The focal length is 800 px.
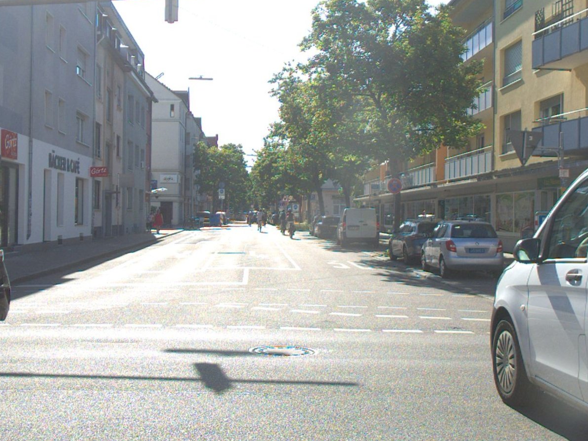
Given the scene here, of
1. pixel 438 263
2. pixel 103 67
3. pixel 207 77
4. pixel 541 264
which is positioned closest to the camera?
pixel 541 264

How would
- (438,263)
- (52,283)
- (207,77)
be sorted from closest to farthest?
1. (52,283)
2. (438,263)
3. (207,77)

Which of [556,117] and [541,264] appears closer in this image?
[541,264]

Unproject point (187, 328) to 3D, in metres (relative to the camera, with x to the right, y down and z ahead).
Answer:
(-1.40, 1.36, 10.47)

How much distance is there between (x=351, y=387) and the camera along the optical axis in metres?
7.06

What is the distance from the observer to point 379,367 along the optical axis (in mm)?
7887

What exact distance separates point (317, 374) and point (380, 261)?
2095cm

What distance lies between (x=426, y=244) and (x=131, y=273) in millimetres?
8791

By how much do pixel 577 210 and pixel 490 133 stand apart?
36.2 m

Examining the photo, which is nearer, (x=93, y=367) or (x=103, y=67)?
(x=93, y=367)

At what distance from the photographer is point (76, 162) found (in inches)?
1367

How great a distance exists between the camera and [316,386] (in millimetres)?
7005

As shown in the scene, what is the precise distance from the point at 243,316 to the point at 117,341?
3.09m

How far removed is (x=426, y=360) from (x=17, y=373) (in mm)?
4153

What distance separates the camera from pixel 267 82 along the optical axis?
63738 millimetres

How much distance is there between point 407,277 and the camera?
72.4 ft

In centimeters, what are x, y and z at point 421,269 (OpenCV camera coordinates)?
(383, 142, 2452)

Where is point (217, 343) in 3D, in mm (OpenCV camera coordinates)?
(-899, 1372, 9351)

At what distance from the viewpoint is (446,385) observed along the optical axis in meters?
7.29

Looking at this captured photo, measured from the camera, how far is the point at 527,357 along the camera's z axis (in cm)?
627

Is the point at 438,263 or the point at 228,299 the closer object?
the point at 228,299

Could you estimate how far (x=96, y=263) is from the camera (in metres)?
26.2

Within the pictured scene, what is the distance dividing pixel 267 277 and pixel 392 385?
13.2 m
